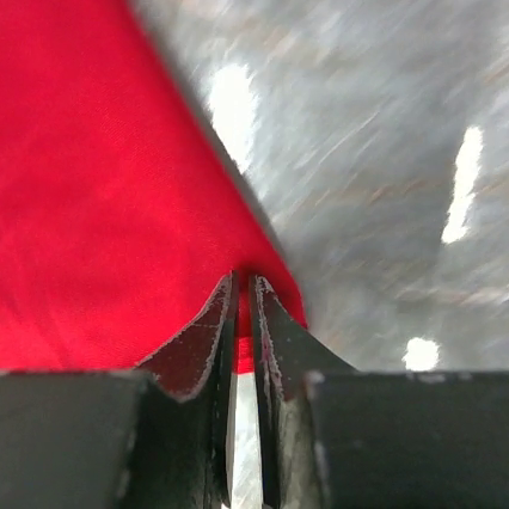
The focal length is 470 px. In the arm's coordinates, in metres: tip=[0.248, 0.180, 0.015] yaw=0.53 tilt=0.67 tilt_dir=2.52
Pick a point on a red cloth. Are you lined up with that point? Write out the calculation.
Red cloth: at (60, 219)
Where the gripper would land if lowered straight down: (245, 288)
Gap right in the picture: about -0.072 m
Gap up in the picture: about 0.017 m
Picture right, in the arm's axes = (cos(yaw), sin(yaw)) = (cos(0.53), sin(0.53)) = (0.863, 0.506)
Picture up, in the arm's axes = (-sin(yaw), cos(yaw)) = (-0.506, 0.863)
Move = gap right * picture right + gap up * picture up = -0.072 * (0.863, 0.506) + 0.017 * (-0.506, 0.863) = (-0.071, -0.022) m
Goal = tip + move = (0.248, 0.180) + (-0.071, -0.022) = (0.177, 0.158) m
Distance to move = sqrt((-0.071)^2 + (-0.022)^2) = 0.074 m
Lined up (within 0.02 m)? 0.074 >= 0.02, so no
